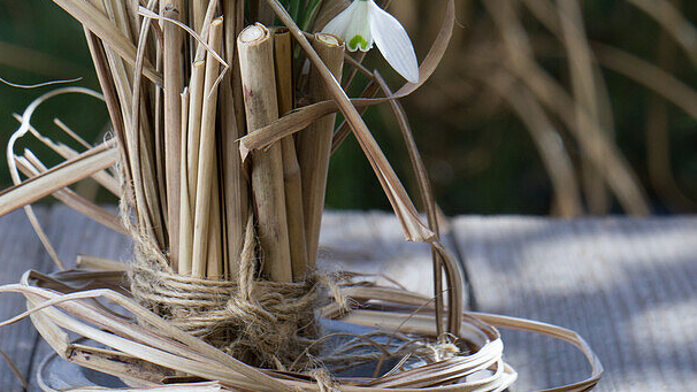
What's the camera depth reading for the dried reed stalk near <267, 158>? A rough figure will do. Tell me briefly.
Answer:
That's 21 inches.
